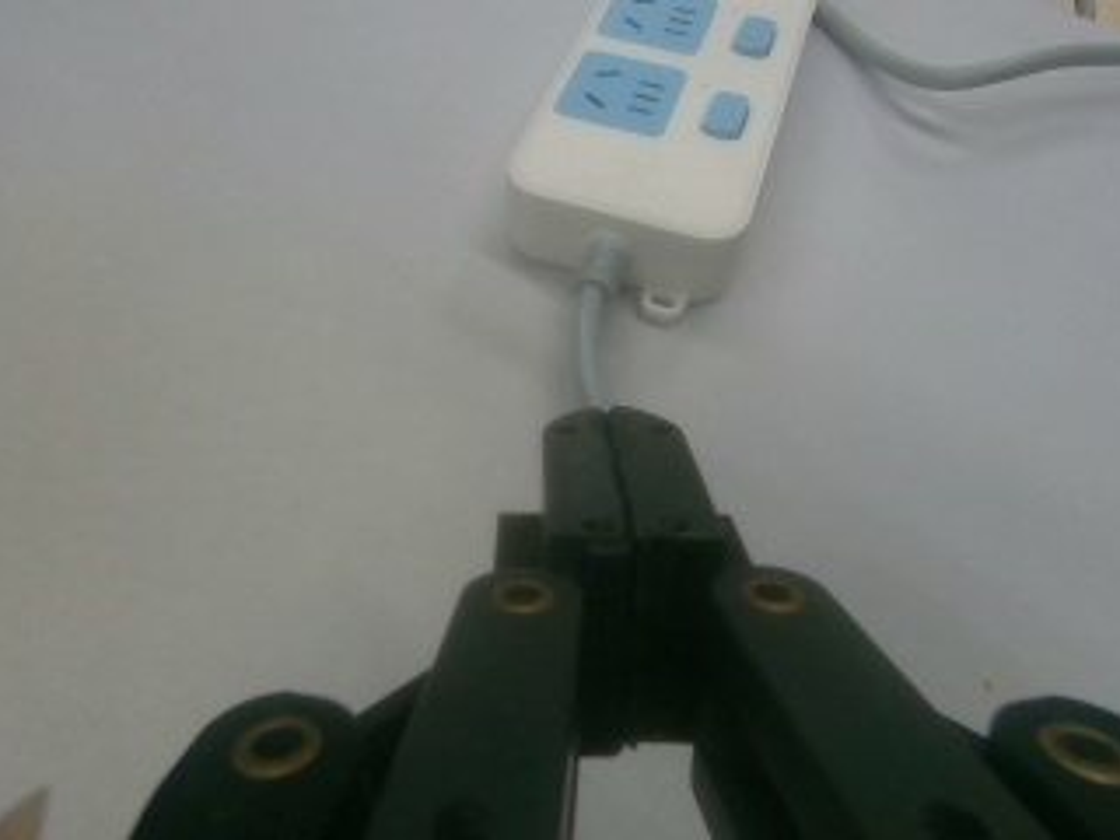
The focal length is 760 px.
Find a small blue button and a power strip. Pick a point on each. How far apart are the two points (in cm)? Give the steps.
Small blue button: at (726, 113), depth: about 22.7 cm
Power strip: at (645, 148), depth: about 22.1 cm
Difference in the image plane: about 2.8 cm
Depth difference = 22.7 - 22.1 = 0.6 cm
Straight-line distance = sqrt(difference in the image plane^2 + depth difference^2) = sqrt(2.8^2 + 0.6^2) = 2.9 cm
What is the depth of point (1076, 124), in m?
0.274
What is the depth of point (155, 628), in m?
0.179
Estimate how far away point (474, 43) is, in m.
0.294
